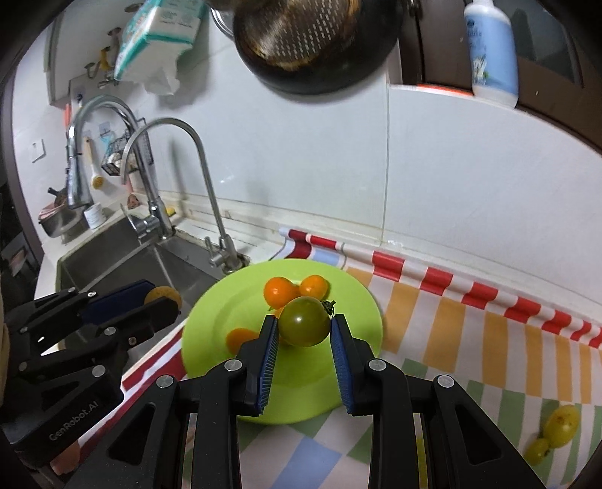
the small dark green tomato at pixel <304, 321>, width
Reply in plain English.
The estimated width of the small dark green tomato at pixel <304, 321> is 2.7 centimetres.
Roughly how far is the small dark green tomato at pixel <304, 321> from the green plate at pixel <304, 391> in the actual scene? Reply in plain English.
The vector from the small dark green tomato at pixel <304, 321> to the green plate at pixel <304, 391> has a length of 11.3 centimetres.
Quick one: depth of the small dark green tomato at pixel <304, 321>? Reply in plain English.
The camera sees the small dark green tomato at pixel <304, 321> at a depth of 11.0 centimetres.
